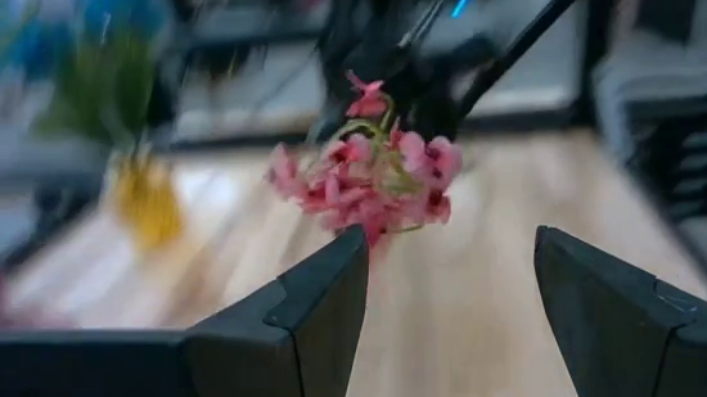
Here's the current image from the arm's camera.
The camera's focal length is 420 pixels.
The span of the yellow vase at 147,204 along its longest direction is 109 mm.
